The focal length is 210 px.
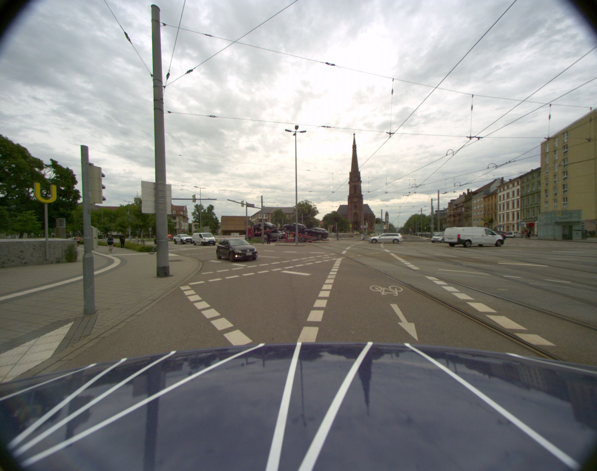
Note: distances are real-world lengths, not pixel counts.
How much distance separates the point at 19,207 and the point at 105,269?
49.0 metres

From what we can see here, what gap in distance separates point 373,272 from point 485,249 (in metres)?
15.9

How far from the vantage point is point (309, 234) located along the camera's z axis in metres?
35.4

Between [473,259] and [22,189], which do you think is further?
[22,189]

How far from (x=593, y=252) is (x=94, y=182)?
26503 mm

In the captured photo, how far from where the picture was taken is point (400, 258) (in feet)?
42.3

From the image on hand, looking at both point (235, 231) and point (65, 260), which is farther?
point (235, 231)

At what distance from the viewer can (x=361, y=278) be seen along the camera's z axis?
745cm

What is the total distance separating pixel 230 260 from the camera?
12670 mm

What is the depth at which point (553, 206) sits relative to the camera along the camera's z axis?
47.3m

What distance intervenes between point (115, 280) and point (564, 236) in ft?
159

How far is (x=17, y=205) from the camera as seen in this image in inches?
1667

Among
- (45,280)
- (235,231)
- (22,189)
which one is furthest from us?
(235,231)

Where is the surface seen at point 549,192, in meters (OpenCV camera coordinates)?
(57.27, -10.29, 48.01)

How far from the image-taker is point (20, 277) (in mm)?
8630

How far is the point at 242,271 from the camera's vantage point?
33.1ft

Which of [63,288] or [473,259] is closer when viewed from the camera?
[63,288]

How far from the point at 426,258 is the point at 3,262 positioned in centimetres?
2222

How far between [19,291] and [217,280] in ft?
18.5

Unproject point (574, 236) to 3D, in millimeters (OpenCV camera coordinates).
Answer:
(38967, -169, 29725)

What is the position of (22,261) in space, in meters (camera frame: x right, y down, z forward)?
(-14.24, 1.23, 10.77)

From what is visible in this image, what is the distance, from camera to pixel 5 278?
835cm

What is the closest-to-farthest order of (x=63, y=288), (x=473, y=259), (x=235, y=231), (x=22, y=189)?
(x=63, y=288)
(x=473, y=259)
(x=22, y=189)
(x=235, y=231)
